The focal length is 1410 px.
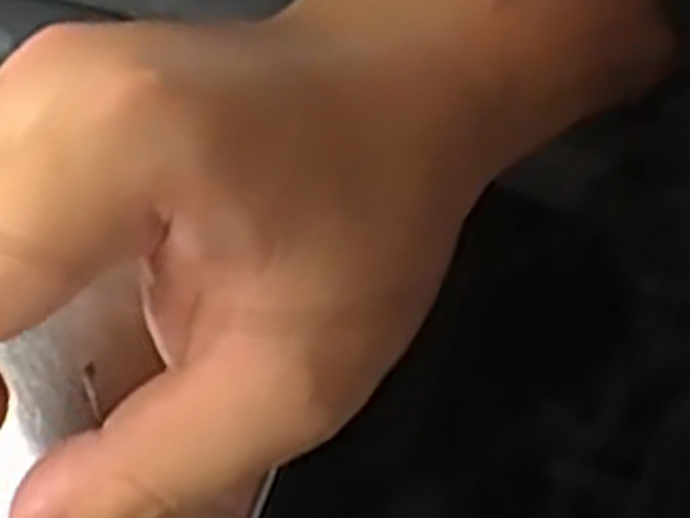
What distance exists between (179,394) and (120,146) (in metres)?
0.05

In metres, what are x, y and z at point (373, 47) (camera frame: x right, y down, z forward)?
(0.005, -0.039, 0.262)

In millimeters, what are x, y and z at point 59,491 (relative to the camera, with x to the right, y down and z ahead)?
(-48, 39, 237)

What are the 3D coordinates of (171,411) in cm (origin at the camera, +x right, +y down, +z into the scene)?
(-2.9, 2.6, 23.7)

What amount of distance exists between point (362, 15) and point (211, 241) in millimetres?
64

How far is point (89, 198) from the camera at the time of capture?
0.703ft

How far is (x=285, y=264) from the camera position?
0.23 metres

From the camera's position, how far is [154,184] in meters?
0.22

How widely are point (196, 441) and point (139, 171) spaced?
0.05m

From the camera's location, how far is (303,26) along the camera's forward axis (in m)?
0.27

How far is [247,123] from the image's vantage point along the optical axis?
0.752 feet

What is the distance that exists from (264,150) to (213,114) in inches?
0.43

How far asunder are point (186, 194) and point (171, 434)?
0.04m

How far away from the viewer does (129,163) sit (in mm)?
216

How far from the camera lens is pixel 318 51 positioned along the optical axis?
0.841 feet

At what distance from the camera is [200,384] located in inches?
9.30

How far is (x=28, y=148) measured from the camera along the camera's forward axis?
0.21m
